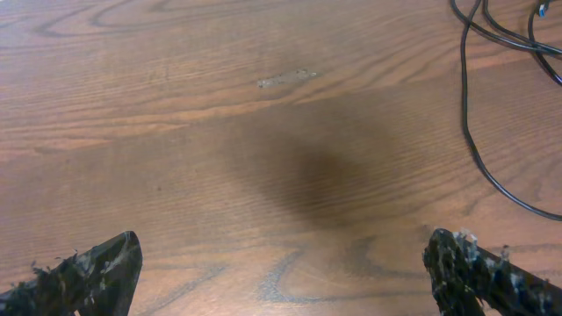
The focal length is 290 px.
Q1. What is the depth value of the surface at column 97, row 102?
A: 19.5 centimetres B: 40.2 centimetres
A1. B

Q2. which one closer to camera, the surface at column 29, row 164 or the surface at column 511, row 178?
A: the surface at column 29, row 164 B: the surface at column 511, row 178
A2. B

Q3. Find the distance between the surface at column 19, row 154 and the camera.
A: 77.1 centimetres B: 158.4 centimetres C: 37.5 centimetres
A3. C

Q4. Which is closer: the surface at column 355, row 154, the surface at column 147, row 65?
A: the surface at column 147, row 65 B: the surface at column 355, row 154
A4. B

